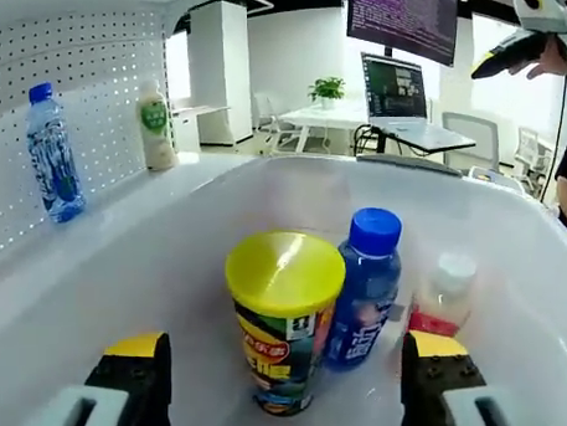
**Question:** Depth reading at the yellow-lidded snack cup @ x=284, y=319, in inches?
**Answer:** 5

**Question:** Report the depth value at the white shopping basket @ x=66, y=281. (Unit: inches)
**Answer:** 4

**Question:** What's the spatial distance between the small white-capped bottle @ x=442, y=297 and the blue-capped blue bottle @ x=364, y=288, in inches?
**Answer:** 3

